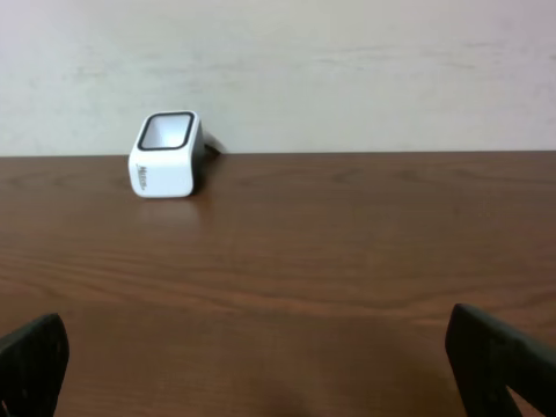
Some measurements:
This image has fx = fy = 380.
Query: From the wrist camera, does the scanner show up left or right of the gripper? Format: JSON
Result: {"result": "left"}
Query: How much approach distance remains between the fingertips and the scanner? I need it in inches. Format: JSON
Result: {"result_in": 15.3}
